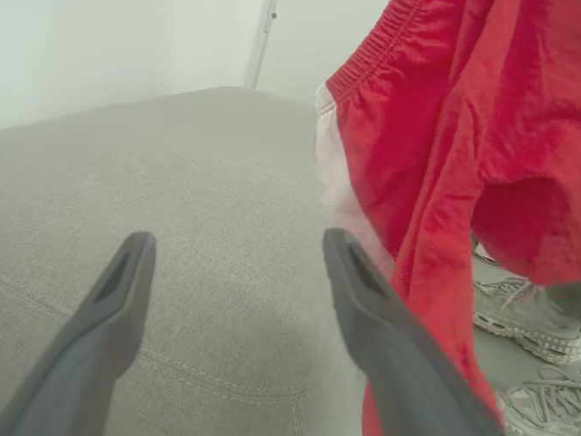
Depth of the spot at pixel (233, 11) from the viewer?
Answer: From the lens, the spot at pixel (233, 11) is about 1.265 m away.
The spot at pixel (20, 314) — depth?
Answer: The distance between the lens and the spot at pixel (20, 314) is 0.308 m.
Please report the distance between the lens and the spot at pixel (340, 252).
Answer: The distance from the camera to the spot at pixel (340, 252) is 0.096 m.
